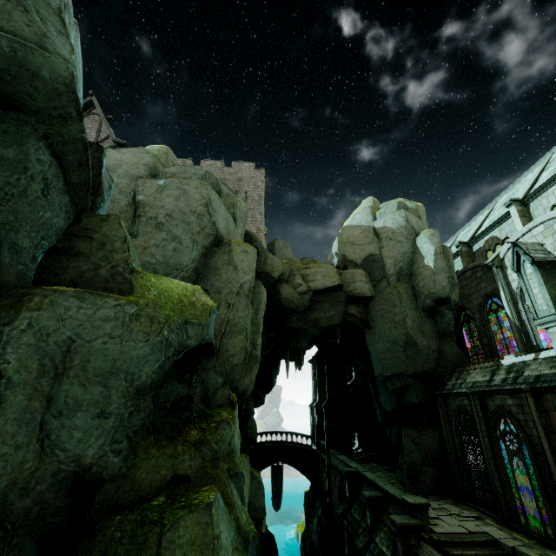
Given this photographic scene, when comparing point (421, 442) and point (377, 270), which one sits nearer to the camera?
point (421, 442)

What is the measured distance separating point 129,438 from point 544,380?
15.4 m

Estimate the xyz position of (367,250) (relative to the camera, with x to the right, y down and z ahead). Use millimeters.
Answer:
(7601, -2313, 23500)

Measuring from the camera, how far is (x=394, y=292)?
2009 cm

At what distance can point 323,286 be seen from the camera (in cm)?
2077

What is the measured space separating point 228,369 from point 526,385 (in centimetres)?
1309

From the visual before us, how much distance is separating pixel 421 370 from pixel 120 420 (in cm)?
1878

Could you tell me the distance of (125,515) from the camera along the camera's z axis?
12.6ft

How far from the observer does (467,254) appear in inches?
1014

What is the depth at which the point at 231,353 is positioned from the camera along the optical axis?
8.95 metres

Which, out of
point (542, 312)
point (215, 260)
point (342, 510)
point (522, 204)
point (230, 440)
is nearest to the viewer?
point (230, 440)

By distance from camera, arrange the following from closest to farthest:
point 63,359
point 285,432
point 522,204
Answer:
point 63,359 → point 522,204 → point 285,432

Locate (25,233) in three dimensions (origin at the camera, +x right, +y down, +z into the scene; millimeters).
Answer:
(-3702, -656, 4078)

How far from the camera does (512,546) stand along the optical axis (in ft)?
35.7

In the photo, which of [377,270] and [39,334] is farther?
[377,270]

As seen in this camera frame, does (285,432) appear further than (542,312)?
Yes

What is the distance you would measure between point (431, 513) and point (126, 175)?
2157cm

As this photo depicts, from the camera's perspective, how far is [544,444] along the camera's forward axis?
439 inches

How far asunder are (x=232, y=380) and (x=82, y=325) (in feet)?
17.8

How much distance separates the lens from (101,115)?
1001 inches

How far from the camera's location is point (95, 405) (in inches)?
169

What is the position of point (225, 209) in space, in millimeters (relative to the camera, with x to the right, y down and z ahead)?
(-2359, -3061, 12477)

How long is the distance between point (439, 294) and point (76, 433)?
20.5 m
